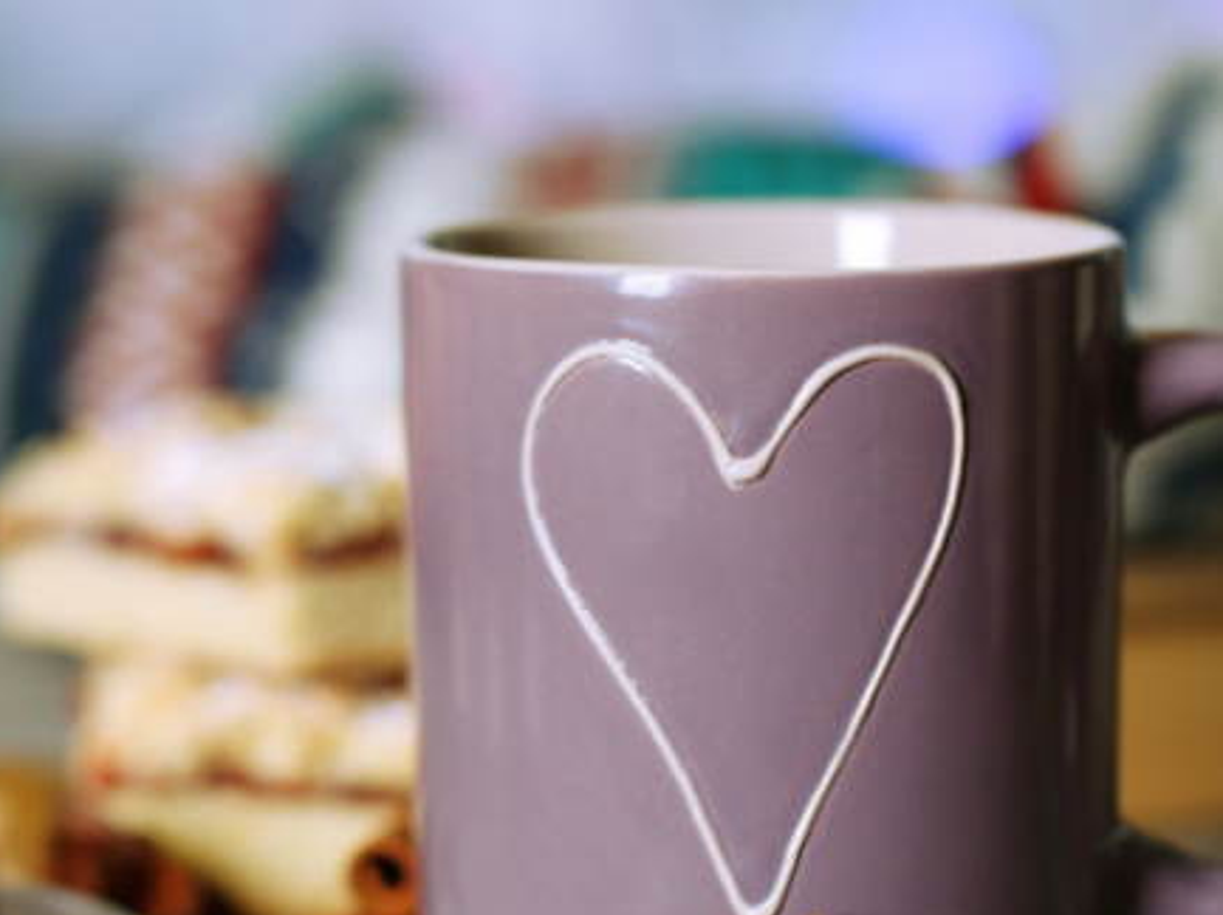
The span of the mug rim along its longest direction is 8.3 cm.
